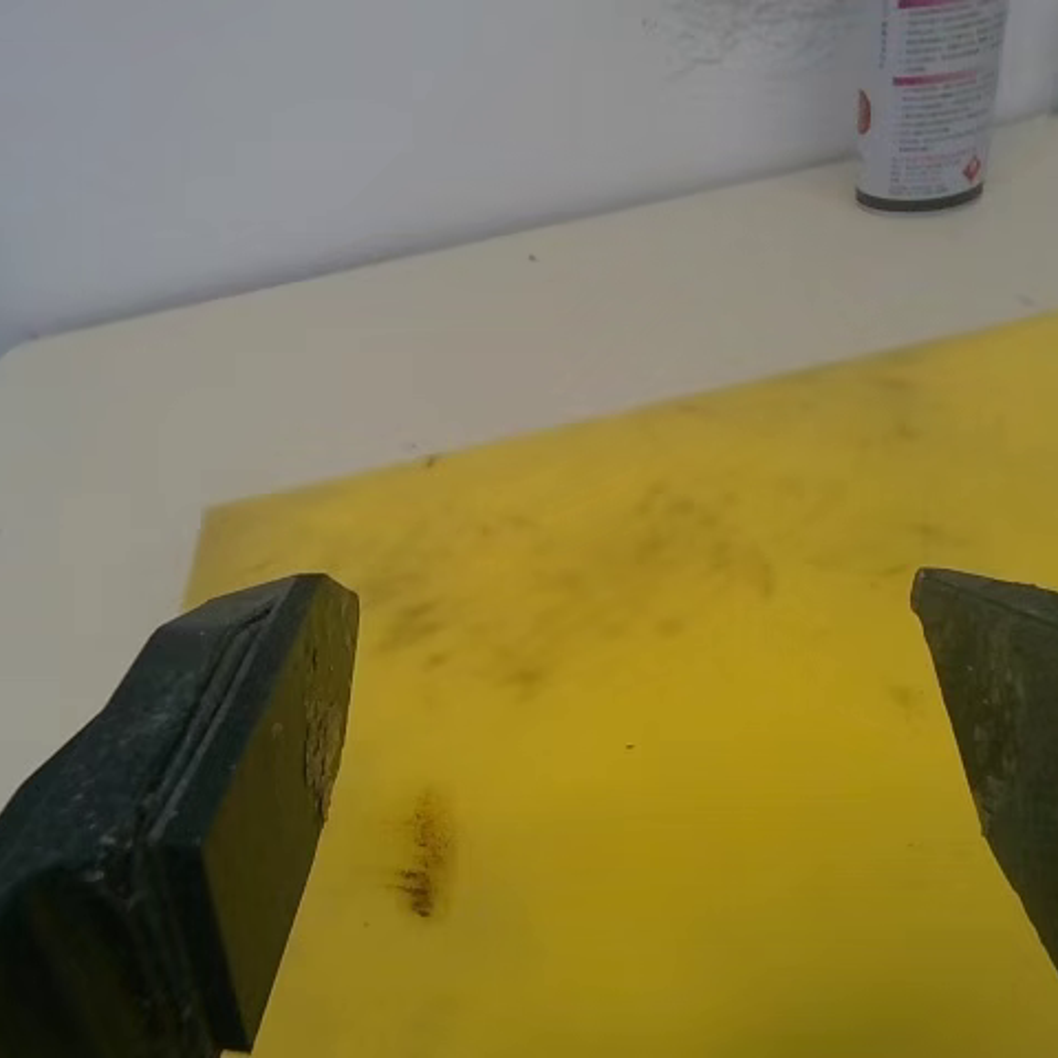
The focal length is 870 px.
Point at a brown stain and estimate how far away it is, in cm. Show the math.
Location: (424, 880)
Endpoints: (419, 917), (434, 793)
Apparent span = sqrt((434 - 419)^2 + (917 - 793)^2) = 125 px
Physical span: about 3.0 cm
Depth = focal length * physical span / apparent span = 870 * 3.0 / 125 = 20.9 cm
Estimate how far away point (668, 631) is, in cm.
23.7
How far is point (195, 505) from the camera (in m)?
0.35
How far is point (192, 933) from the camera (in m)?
0.06
